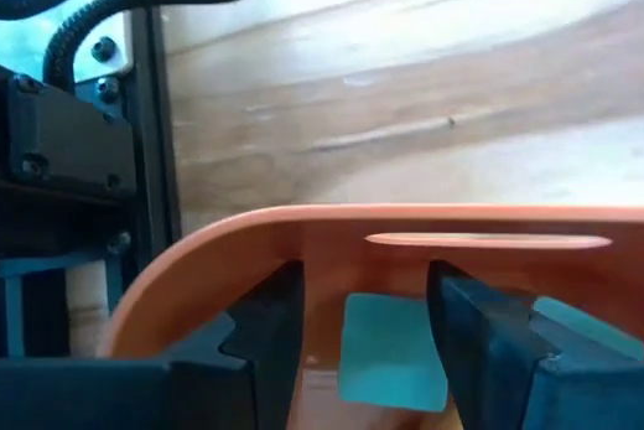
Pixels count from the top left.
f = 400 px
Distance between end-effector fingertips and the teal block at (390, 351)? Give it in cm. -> 2.4 cm, roughly.
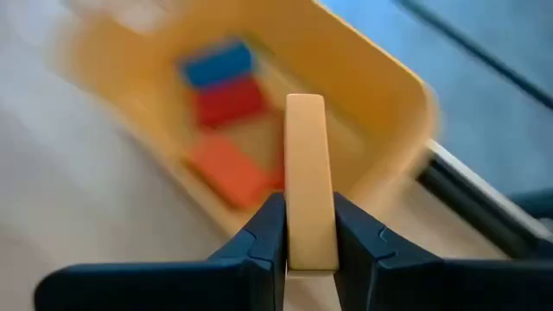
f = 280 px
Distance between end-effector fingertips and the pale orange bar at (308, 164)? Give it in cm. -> 2.0 cm, roughly.
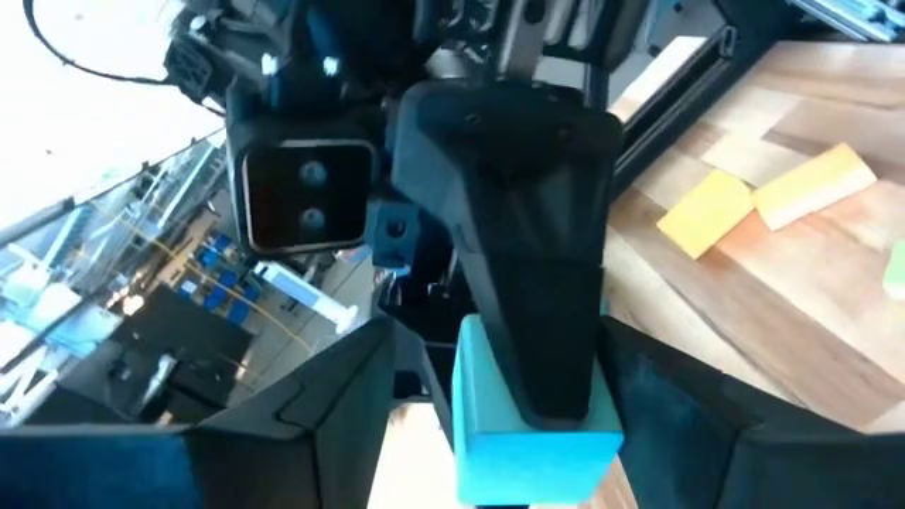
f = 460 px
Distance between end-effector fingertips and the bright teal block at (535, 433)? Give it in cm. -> 3.0 cm, roughly.
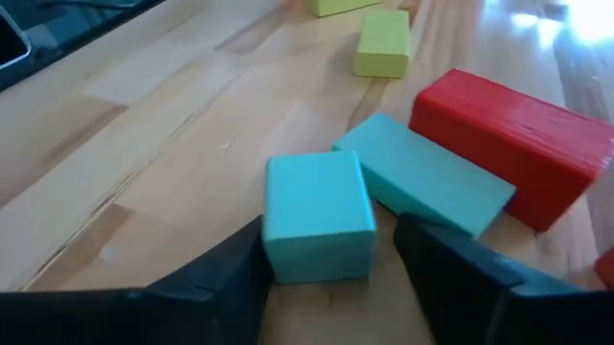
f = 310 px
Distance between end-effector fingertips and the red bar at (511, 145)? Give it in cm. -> 5.8 cm, roughly.
